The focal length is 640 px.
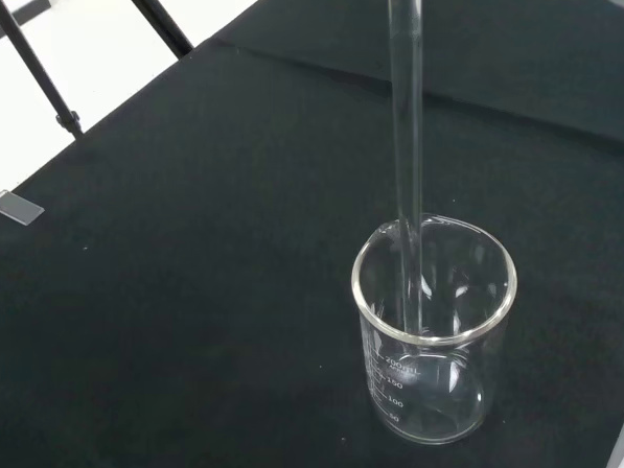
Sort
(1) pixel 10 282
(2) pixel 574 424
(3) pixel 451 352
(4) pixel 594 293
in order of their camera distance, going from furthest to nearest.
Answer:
1. (1) pixel 10 282
2. (4) pixel 594 293
3. (2) pixel 574 424
4. (3) pixel 451 352

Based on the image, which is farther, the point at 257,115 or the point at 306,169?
the point at 257,115

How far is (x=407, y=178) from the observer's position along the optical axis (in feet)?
1.446

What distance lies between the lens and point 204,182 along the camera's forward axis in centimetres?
46.7

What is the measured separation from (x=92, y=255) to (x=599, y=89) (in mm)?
387

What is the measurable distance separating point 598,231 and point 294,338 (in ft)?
0.646

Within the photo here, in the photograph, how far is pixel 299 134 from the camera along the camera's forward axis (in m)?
0.491

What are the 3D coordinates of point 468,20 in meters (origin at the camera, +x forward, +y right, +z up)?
(0.569, 0.139, 0.190)

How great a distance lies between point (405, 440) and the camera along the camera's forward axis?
319 millimetres

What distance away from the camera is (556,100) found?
479 millimetres

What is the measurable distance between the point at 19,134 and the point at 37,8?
0.724 m

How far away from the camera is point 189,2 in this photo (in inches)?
83.06

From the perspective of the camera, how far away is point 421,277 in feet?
0.997

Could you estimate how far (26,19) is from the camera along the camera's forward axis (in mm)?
2249

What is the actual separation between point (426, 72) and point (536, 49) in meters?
0.093

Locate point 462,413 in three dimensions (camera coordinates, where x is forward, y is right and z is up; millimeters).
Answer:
(298, 70, -84)

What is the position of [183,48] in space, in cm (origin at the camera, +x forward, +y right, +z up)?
(61.9, -12.4, 17.9)

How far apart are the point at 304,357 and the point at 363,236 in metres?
0.095

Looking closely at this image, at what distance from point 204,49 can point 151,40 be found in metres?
1.554

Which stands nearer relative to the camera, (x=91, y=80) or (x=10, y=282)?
(x=10, y=282)

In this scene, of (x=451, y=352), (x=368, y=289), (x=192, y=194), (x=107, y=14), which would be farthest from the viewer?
(x=107, y=14)

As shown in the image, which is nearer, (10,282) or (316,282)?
(316,282)

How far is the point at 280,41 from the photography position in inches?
22.99
